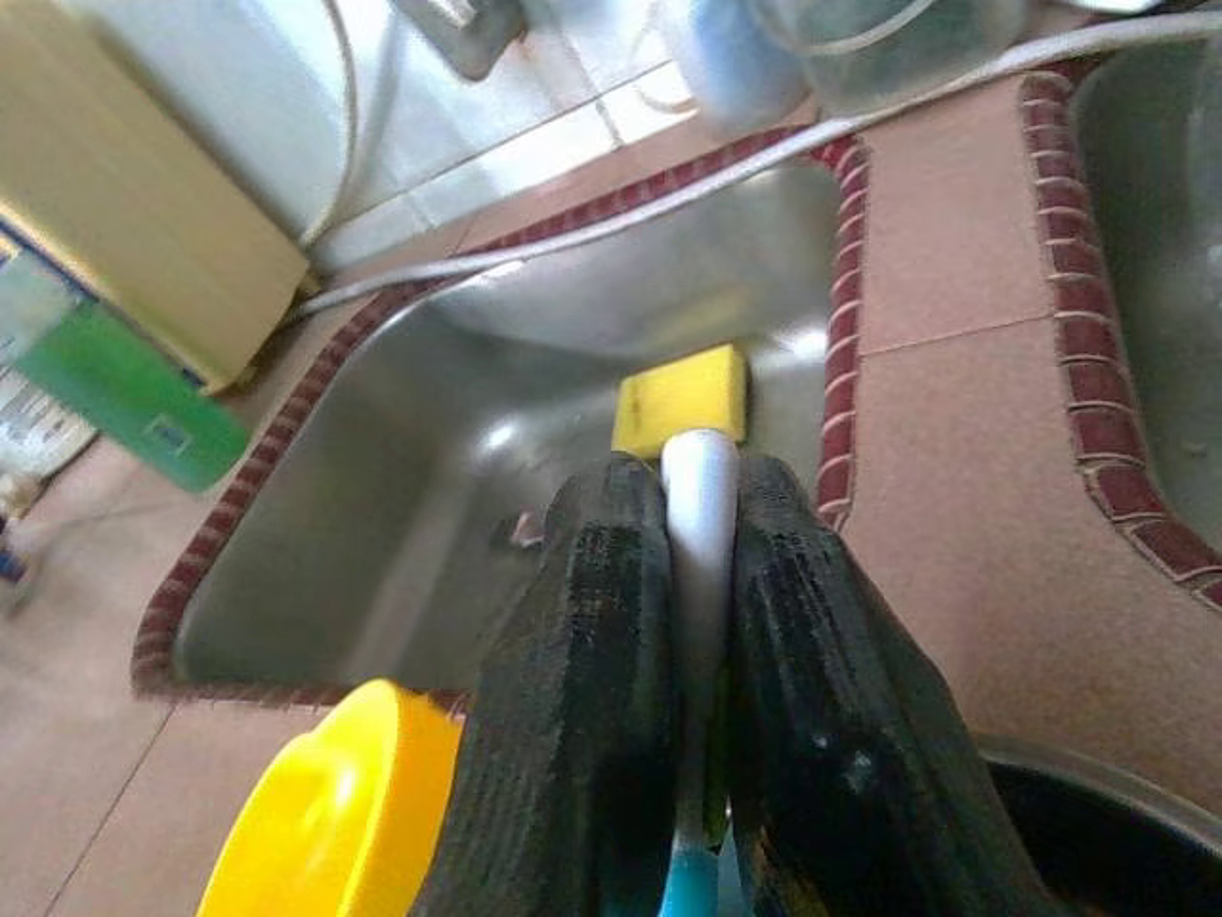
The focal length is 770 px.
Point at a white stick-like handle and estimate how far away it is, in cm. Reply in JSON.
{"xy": [697, 457], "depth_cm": 8.2}
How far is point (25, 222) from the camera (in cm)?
48.7
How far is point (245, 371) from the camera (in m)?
0.620
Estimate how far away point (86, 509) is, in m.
0.646
